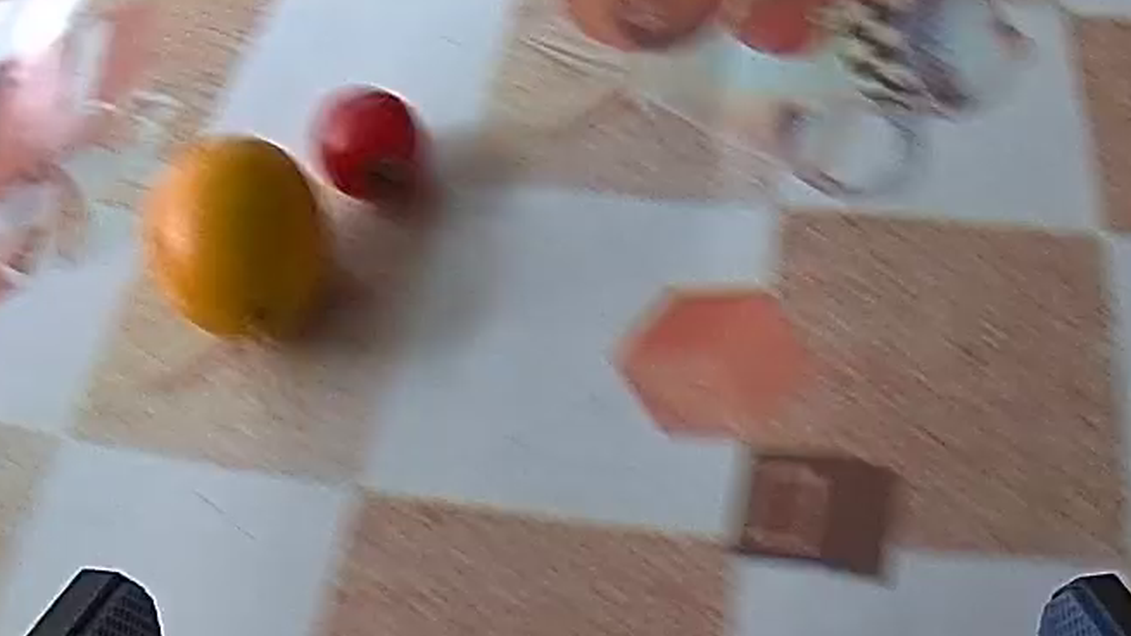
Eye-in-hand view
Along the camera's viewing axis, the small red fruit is 20 cm out.
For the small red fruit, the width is 2 cm.
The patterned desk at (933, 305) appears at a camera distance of 18 cm.
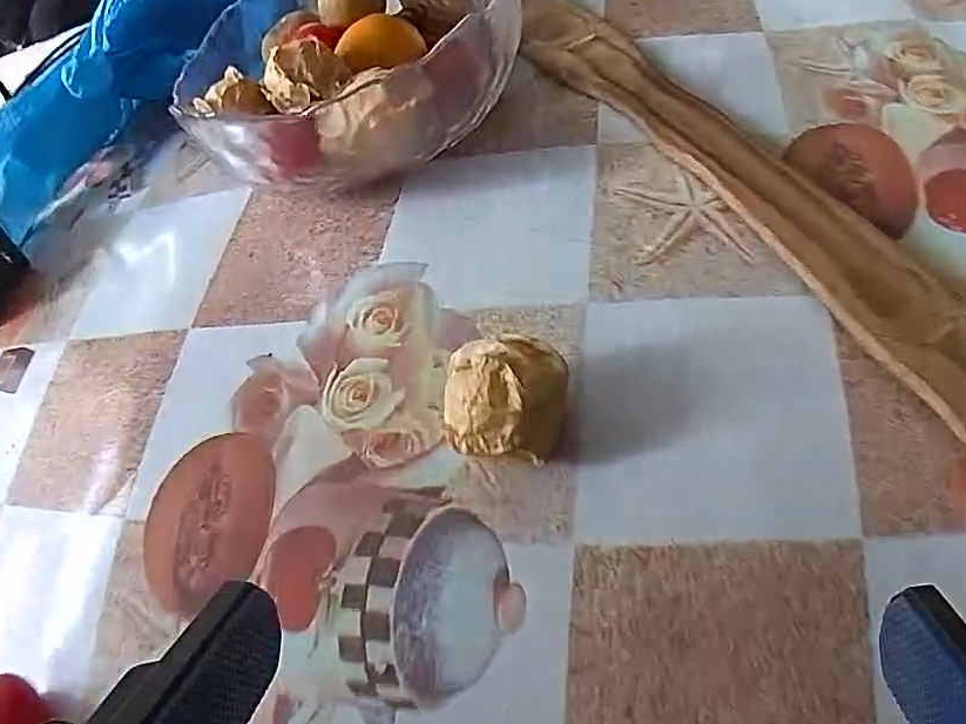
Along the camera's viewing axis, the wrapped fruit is 15 cm out.
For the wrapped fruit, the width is 3 cm.
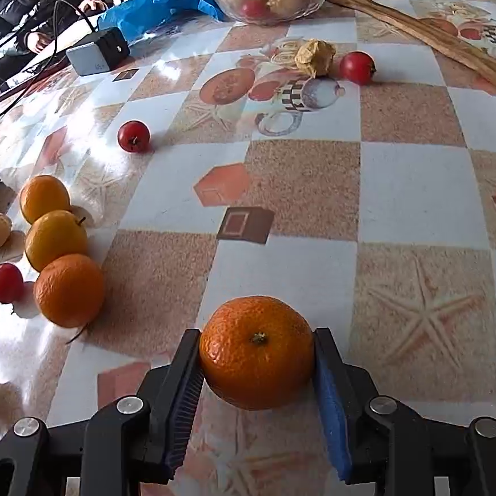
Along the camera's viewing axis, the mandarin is 10 cm out.
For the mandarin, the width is 3 cm.
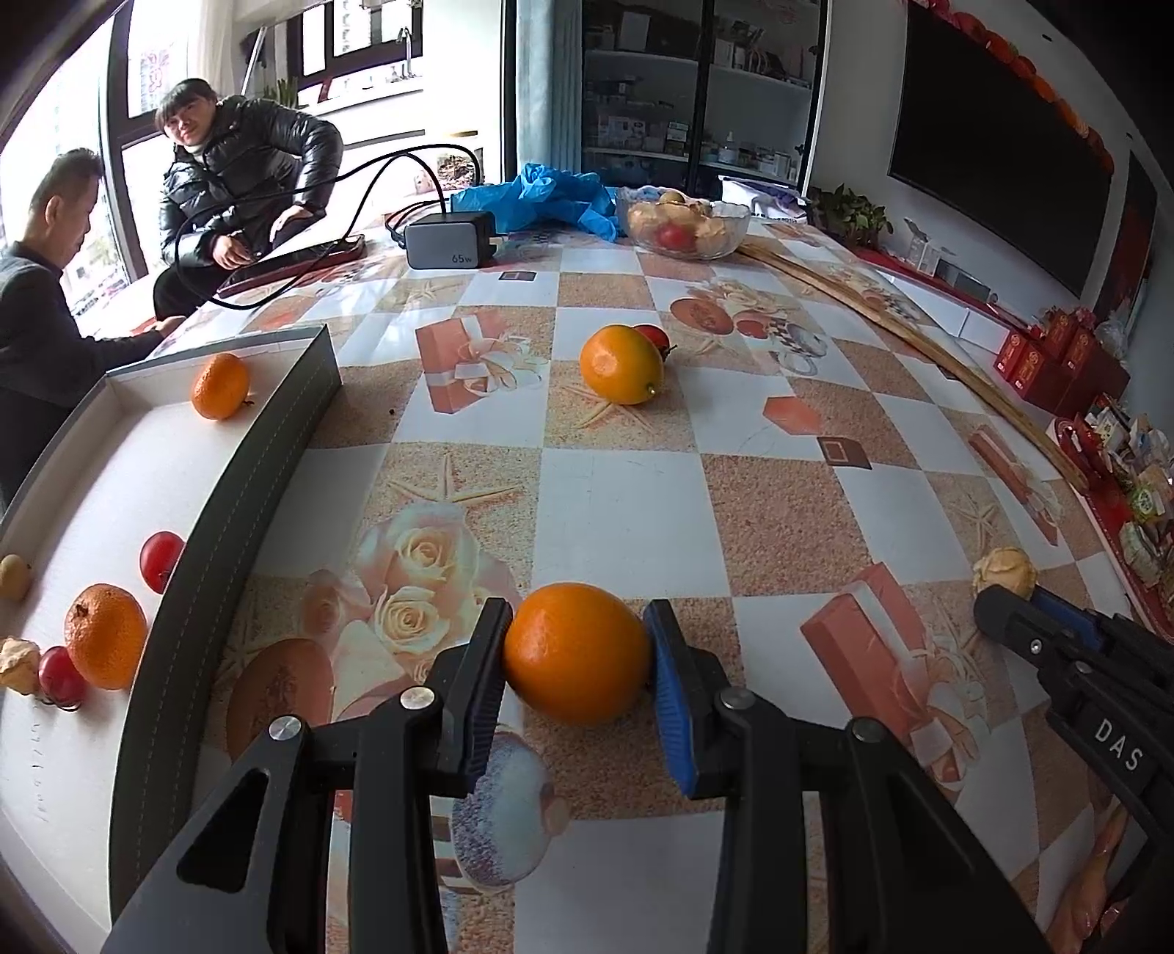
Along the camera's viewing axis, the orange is 9 cm out.
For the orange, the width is 3 cm.
